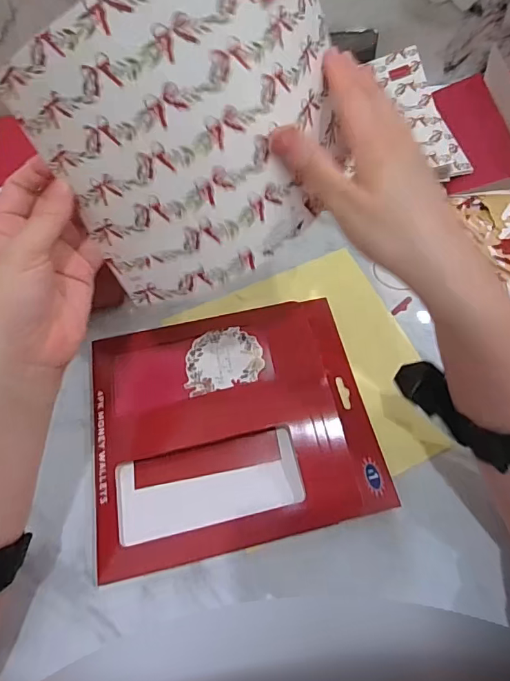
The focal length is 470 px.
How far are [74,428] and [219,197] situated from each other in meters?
0.274

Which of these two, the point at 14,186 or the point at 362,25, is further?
the point at 362,25

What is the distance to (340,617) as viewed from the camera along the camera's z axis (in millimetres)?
387

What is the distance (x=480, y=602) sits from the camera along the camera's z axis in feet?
1.252

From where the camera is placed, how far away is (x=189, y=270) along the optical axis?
29.5 centimetres

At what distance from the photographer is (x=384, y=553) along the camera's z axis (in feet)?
1.293

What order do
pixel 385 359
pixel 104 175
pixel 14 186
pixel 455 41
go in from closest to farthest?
pixel 104 175 → pixel 14 186 → pixel 385 359 → pixel 455 41

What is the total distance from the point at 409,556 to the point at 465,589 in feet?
0.140

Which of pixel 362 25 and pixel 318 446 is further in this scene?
pixel 362 25

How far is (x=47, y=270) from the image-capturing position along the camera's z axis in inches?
10.83

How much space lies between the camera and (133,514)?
0.402 m

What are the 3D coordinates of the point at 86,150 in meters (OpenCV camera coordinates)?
(-0.098, -0.111, 0.252)

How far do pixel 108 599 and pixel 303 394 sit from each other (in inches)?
8.26

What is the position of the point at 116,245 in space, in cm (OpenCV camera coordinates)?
(-9.2, -6.5, 30.2)

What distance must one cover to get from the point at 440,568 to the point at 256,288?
275mm

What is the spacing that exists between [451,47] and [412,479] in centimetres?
51.9

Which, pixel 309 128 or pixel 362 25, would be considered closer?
pixel 309 128

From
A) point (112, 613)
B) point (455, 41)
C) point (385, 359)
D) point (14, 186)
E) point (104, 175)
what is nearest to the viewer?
point (104, 175)

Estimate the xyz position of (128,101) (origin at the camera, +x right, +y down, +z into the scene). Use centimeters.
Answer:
(-6.7, -12.7, 22.4)

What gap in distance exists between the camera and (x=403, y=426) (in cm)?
43.1

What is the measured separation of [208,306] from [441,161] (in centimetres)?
28.9

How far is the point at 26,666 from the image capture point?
1.245 ft

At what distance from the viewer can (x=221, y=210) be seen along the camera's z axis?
26.7cm
